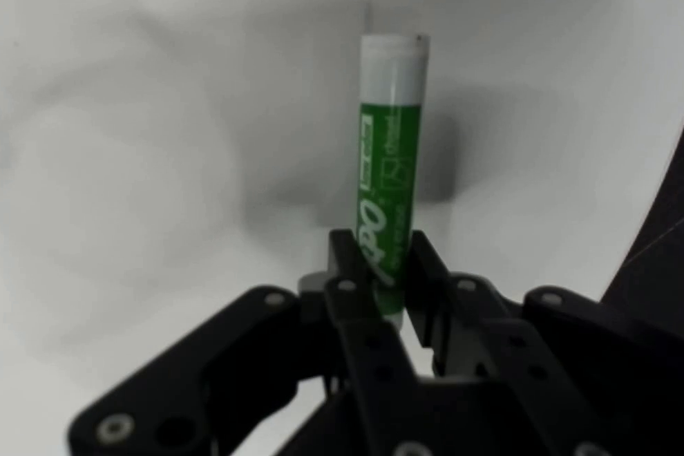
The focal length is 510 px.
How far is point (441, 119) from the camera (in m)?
0.177
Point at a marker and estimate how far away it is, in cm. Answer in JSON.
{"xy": [390, 153], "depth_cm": 14.4}
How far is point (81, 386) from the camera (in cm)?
22.4
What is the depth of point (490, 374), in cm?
9.3
